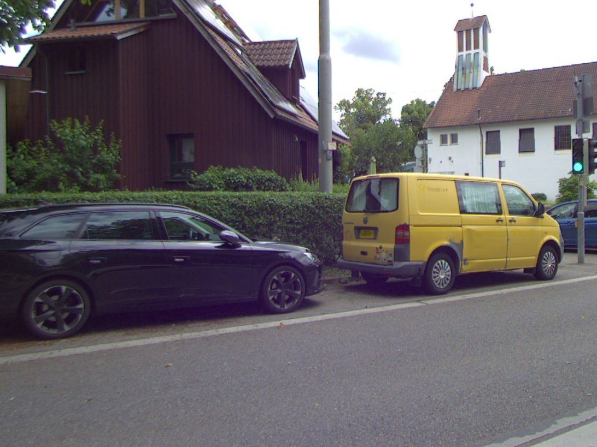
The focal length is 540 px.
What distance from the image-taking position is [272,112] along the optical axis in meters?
15.5

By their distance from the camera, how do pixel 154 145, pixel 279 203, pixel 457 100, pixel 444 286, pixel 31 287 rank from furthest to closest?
pixel 457 100
pixel 154 145
pixel 279 203
pixel 444 286
pixel 31 287

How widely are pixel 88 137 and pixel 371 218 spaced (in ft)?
28.5

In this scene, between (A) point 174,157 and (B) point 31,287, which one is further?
(A) point 174,157

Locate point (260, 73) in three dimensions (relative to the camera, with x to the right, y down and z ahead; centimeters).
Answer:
(-125, -486, 1818)

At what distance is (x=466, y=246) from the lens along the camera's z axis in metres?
8.99

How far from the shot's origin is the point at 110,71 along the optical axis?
1553 centimetres

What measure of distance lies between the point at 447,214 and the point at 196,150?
378 inches

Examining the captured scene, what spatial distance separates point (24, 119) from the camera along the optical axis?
714 inches

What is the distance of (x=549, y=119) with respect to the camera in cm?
4696

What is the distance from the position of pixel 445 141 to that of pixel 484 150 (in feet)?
13.6

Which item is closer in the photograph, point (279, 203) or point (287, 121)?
point (279, 203)

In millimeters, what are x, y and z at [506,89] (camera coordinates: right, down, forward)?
(20967, -12943, 51802)

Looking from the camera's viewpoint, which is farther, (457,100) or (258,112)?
(457,100)

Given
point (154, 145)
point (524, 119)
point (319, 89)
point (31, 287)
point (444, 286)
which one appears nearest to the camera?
point (31, 287)

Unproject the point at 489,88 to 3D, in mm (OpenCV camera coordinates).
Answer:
(19802, -13517, 53675)

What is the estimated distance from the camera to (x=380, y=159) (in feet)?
70.9

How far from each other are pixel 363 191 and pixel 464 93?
49.6 meters

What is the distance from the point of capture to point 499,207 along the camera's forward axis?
375 inches

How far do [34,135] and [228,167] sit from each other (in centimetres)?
597

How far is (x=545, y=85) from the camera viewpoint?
49.5 m

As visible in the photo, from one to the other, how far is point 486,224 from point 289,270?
391 cm

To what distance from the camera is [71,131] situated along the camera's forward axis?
48.4 ft
